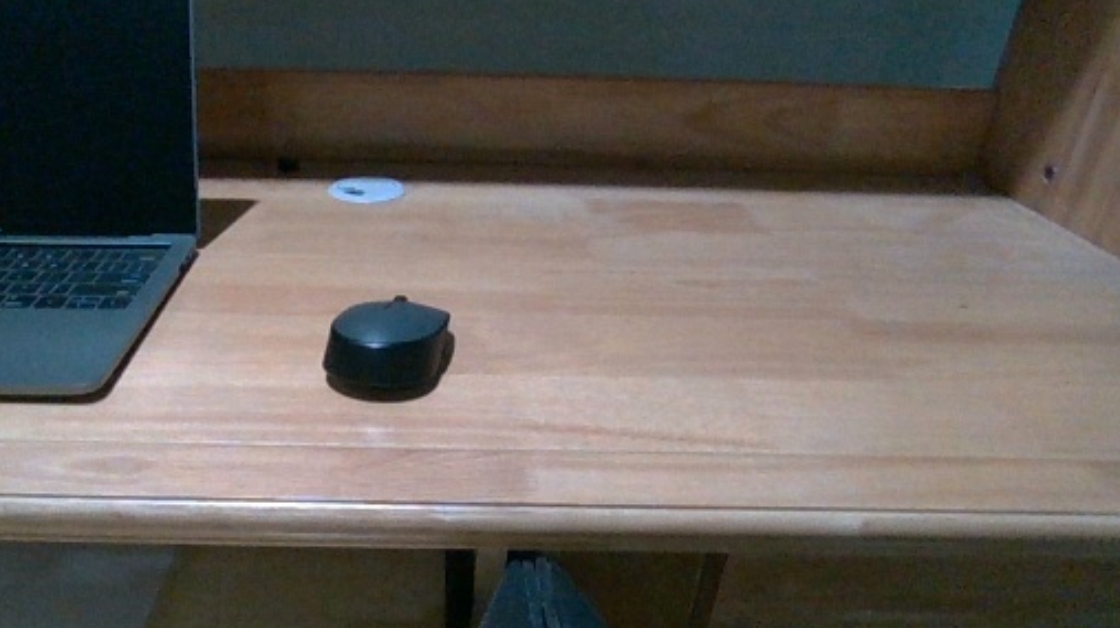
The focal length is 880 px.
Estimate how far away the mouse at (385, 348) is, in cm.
45.4
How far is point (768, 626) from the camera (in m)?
0.409
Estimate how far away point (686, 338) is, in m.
0.499
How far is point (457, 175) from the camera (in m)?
0.764
